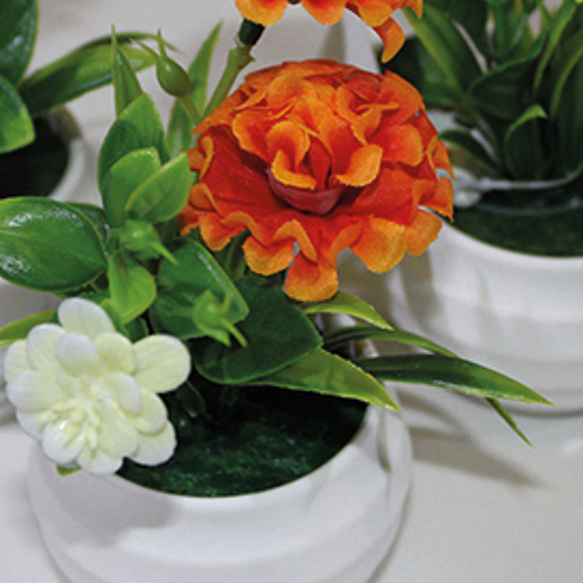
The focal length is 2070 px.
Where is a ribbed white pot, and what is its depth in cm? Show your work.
Pixel: (229, 545)
Endpoints: (58, 566), (400, 520)
Span in pixels = √((400 − 58)² + (566 − 520)²) = 345 px
True span ≈ 8.0 cm
Distance from the camera = focal length × true span / span in pixels = 2070 × 8.0 / 345 = 48.0 cm
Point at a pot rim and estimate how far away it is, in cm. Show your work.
Pixel: (263, 494)
Endpoints: (58, 477), (374, 451)
Span in pixels = √((374 − 58)² + (477 − 451)²) = 317 px
True span ≈ 7.4 cm
Distance from the camera = focal length × true span / span in pixels = 2070 × 7.4 / 317 = 48.3 cm
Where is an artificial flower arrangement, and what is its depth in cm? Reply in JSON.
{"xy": [240, 201], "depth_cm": 43.1}
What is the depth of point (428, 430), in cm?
58.4
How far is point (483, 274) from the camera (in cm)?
54.1
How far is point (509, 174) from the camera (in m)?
0.577
